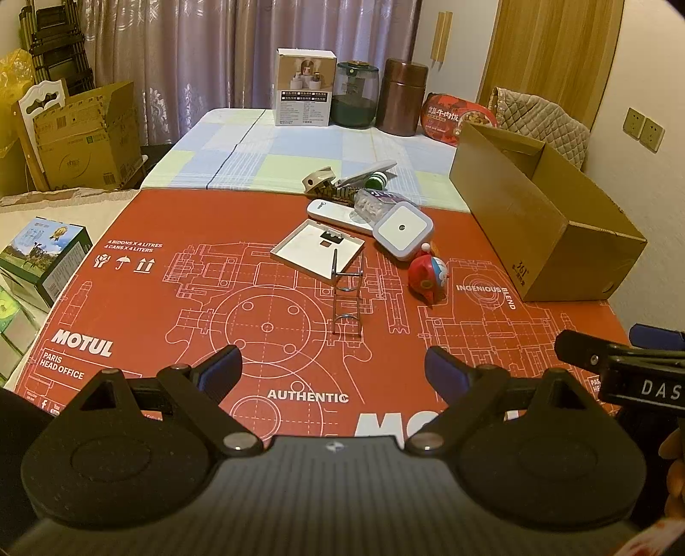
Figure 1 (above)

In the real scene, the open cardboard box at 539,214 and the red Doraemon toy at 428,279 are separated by 16.9 cm, point to point.
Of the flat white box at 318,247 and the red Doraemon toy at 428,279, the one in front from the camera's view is the red Doraemon toy.
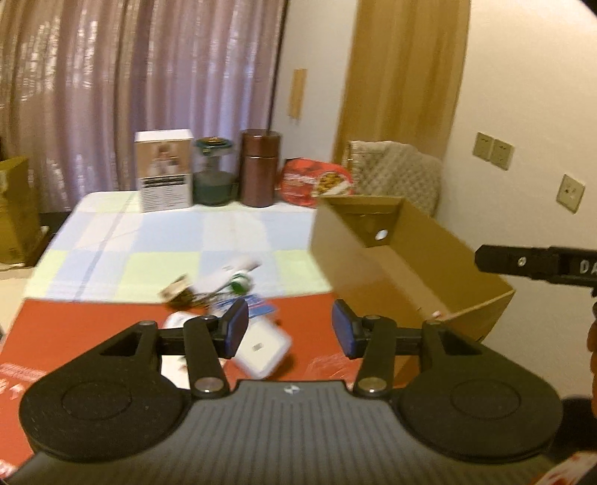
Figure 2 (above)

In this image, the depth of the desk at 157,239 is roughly 54.2 cm.
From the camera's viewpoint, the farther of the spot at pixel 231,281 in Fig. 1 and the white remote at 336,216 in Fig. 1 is the white remote at 336,216 in Fig. 1.
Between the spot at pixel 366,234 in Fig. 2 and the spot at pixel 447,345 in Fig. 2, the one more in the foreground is the spot at pixel 447,345 in Fig. 2.
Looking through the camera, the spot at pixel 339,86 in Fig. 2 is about 76.7 cm away.
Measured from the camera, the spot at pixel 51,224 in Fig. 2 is 120.0 cm away.
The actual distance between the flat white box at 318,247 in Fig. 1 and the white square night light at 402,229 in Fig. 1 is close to 10.8 cm.
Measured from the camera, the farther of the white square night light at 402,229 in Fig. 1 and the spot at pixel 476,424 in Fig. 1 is the white square night light at 402,229 in Fig. 1.
